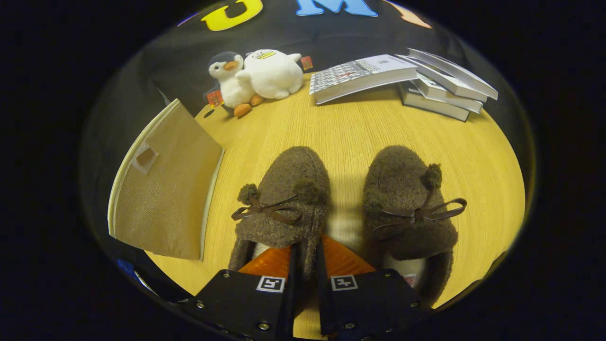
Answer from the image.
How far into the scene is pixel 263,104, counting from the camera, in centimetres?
Roughly 38.7 centimetres
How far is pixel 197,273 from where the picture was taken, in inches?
Roughly 7.0 inches
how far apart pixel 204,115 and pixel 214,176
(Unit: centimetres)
Roughly 50.6 centimetres
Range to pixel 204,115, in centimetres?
Roughly 54.4 centimetres
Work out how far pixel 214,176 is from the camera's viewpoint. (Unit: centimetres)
Roughly 27.2 centimetres
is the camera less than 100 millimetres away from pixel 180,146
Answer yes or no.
No
